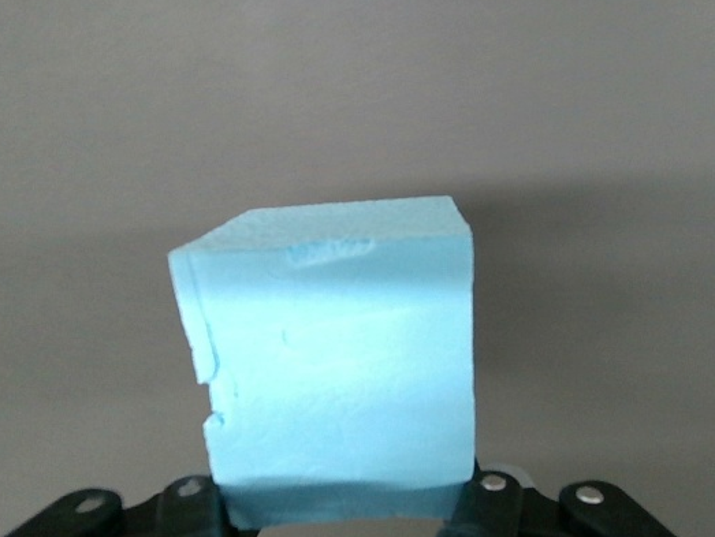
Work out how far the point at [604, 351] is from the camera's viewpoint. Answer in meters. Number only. 0.31
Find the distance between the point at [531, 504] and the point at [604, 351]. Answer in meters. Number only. 0.22
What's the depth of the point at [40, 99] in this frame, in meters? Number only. 0.28
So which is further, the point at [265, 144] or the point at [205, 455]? point at [205, 455]
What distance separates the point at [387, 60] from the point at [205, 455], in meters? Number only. 0.26
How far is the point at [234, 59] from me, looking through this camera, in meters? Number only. 0.27
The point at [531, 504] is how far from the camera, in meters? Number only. 0.11
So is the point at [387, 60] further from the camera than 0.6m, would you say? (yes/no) No.
